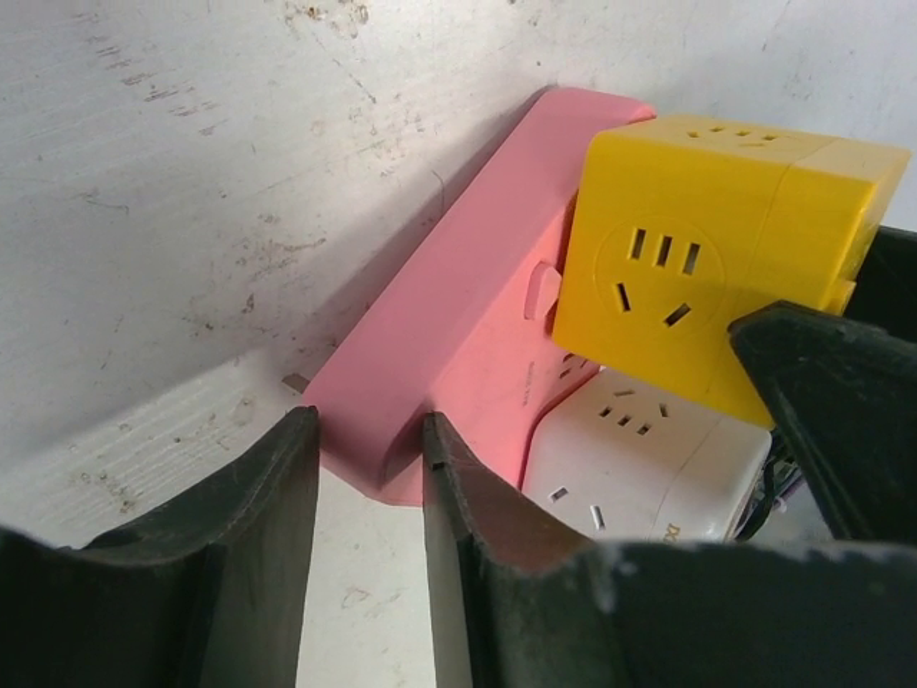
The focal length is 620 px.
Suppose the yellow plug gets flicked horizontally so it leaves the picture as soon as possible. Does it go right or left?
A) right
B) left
A) right
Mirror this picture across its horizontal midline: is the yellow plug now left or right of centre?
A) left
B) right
B) right
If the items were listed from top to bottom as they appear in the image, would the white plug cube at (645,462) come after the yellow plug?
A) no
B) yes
B) yes
